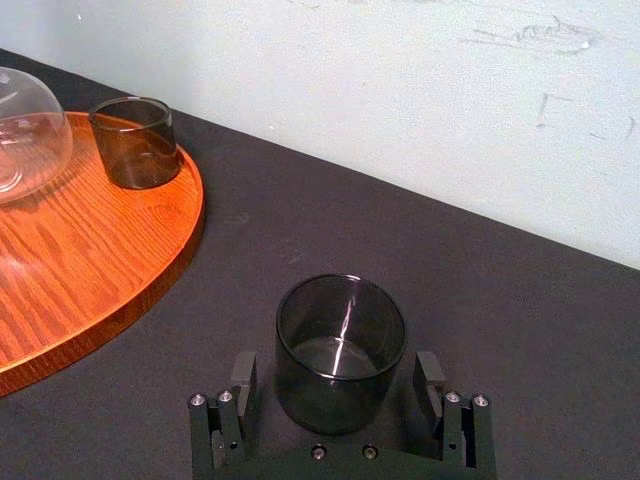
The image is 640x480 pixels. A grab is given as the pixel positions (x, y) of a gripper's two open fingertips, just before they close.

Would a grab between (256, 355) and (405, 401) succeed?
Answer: Yes

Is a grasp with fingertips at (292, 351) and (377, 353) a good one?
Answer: No

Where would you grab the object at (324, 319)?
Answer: [[258, 338], [416, 371]]

